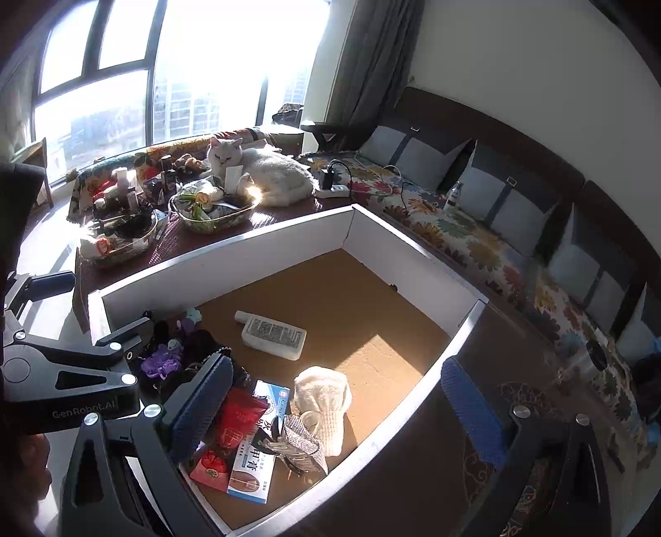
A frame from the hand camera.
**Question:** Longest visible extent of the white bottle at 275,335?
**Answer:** About 3.4 in

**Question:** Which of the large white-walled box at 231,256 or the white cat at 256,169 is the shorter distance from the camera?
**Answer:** The large white-walled box

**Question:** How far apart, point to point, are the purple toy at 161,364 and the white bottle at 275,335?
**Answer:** About 6.1 in

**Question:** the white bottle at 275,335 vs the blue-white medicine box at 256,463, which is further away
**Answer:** The white bottle

